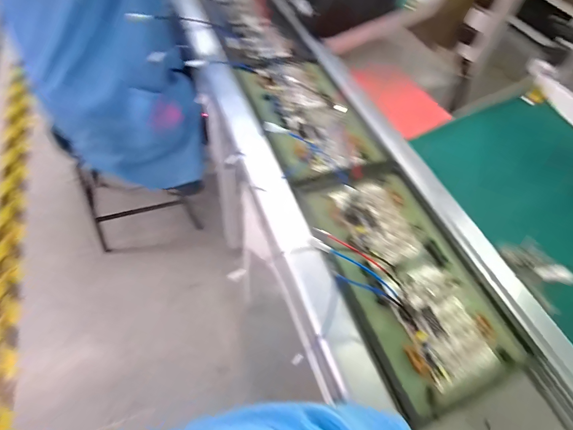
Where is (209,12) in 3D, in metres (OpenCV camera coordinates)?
(-0.193, -0.514, 0.855)

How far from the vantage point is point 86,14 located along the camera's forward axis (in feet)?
2.42

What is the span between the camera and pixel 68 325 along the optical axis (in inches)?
44.81

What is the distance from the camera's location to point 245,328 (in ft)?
3.58

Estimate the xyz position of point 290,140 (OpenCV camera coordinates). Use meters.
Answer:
(0.008, -0.124, 0.544)

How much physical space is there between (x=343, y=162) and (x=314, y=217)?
0.12 m

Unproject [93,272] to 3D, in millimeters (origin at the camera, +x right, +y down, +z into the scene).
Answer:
(-681, 208, 1221)

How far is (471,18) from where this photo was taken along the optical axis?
0.84m

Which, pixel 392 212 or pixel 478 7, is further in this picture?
pixel 478 7

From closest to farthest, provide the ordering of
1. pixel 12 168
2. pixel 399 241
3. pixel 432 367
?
pixel 432 367
pixel 399 241
pixel 12 168

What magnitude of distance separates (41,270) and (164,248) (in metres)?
0.39

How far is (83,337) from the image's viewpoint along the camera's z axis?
1.13 metres

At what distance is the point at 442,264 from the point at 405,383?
0.543ft

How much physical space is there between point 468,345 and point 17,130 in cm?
189.9

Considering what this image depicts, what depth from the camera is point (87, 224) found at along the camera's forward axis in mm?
1265

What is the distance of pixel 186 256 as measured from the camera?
1260 millimetres

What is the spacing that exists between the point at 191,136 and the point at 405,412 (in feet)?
2.85

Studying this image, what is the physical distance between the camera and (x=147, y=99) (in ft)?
2.76

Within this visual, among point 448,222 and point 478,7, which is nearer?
point 448,222

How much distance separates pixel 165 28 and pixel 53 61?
250 mm

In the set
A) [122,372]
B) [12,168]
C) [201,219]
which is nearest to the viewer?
[122,372]

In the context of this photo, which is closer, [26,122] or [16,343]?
[16,343]

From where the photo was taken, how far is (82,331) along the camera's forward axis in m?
1.14
